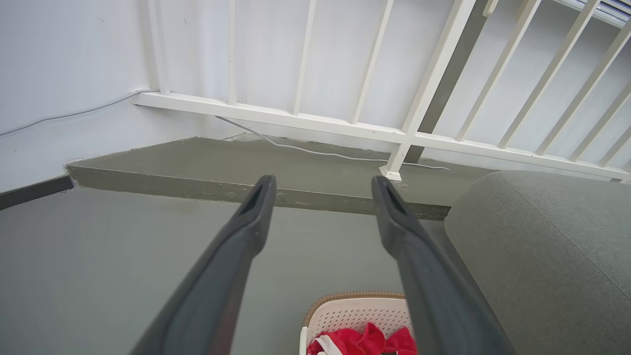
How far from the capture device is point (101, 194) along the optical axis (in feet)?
2.186

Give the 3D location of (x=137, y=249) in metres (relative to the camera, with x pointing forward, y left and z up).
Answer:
(0.559, 0.423, -0.192)

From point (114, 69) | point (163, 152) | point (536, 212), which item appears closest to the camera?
point (536, 212)

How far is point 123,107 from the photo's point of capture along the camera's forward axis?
2.159 feet

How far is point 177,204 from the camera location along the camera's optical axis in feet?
2.265

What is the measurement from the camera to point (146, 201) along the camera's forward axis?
0.681m

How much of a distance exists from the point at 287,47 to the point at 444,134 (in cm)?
74.8

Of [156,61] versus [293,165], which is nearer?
[156,61]

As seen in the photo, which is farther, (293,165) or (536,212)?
(293,165)

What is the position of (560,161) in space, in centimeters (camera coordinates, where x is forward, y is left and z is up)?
(88.3, -94.8, 2.8)

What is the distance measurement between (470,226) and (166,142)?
0.942 metres

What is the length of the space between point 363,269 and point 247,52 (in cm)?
80.1

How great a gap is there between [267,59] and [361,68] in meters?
0.350

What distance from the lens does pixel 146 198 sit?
2.251 ft

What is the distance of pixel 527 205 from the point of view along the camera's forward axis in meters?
0.474

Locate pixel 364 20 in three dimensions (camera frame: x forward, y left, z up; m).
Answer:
(0.824, -0.172, 0.514)

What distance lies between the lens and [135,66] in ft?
2.052

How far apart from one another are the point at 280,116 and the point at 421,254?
700mm

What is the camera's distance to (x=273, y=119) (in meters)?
0.732

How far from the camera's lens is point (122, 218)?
0.618 m

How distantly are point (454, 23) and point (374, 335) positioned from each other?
774 mm

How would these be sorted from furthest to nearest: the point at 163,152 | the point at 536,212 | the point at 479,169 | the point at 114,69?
the point at 479,169
the point at 163,152
the point at 114,69
the point at 536,212

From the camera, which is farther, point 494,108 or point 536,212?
point 494,108
